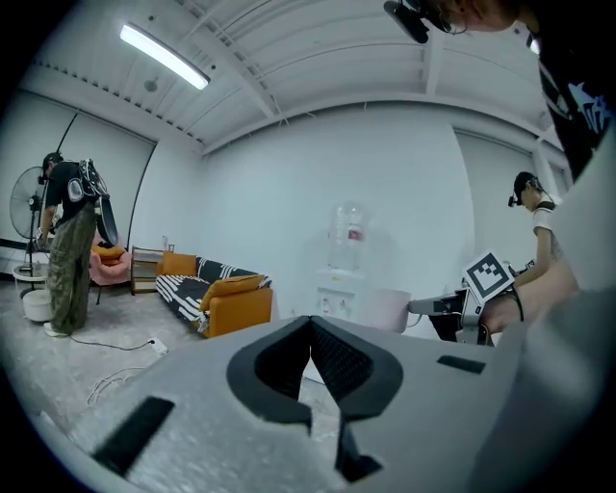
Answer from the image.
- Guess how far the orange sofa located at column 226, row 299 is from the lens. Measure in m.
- Close to 0.95 m.
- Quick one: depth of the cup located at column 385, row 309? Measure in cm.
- Roughly 26 cm.
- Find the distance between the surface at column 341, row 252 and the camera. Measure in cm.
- Close to 94 cm.
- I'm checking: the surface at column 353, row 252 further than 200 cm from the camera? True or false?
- False.
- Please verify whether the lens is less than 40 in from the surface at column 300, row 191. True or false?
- False.
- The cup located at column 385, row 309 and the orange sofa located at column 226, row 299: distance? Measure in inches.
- The distance is about 42 in.
